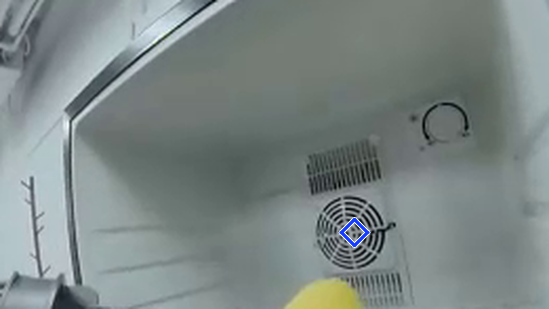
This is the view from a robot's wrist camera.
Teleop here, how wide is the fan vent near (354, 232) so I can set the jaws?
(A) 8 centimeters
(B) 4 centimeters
A
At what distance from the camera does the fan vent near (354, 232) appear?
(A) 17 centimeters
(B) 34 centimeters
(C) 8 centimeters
B
